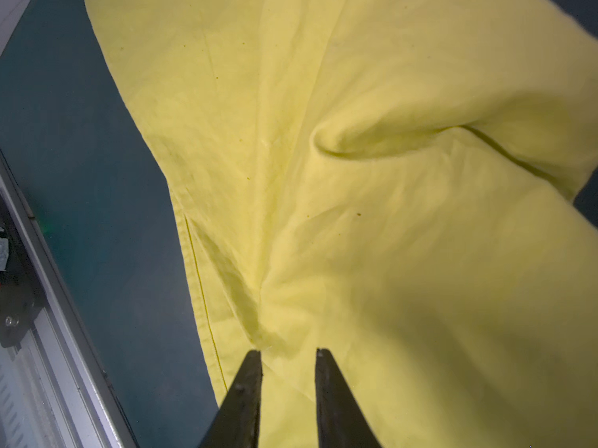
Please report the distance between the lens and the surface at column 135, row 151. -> Somewhere near 0.254 m.
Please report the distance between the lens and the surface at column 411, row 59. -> Somewhere near 0.121 m.
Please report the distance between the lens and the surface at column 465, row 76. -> Somewhere near 0.114 m.
